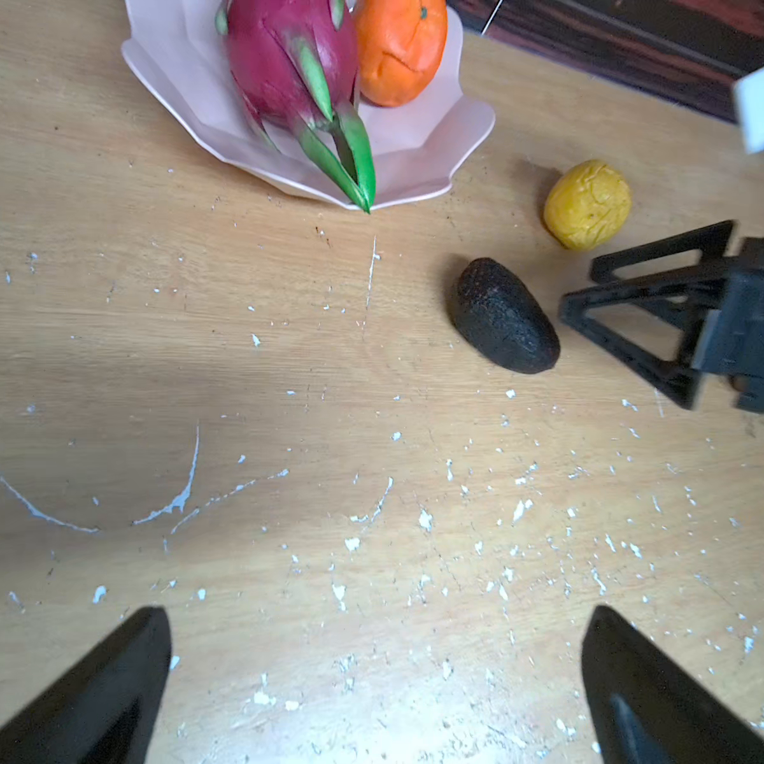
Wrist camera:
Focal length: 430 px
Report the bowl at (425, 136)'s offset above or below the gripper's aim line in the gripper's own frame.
up 9.8 centimetres
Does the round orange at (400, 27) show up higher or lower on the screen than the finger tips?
higher
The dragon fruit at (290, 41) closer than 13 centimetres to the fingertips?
no
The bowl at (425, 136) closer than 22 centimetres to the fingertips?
no
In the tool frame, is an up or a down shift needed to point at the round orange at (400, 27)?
up
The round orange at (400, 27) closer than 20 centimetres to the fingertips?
no
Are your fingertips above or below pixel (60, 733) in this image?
above
